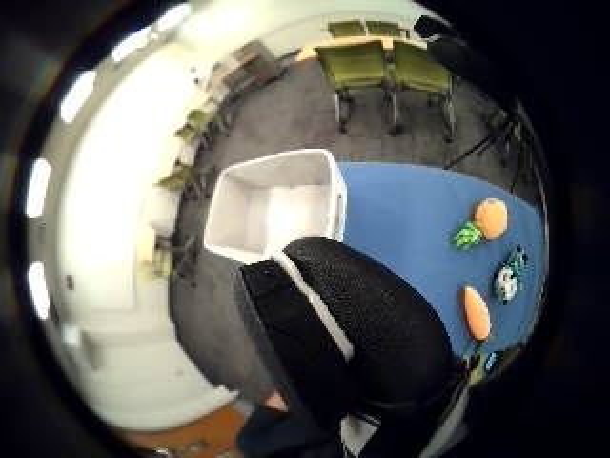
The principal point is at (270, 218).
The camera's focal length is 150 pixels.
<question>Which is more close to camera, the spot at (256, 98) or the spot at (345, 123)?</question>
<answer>The spot at (345, 123) is nearer.</answer>
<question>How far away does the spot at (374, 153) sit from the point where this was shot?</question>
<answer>The spot at (374, 153) sits about 0.95 metres away.</answer>
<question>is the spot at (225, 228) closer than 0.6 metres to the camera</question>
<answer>Yes</answer>
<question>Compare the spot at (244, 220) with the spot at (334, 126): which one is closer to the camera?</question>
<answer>That's the spot at (244, 220).</answer>
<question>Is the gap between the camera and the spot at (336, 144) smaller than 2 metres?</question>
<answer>Yes</answer>
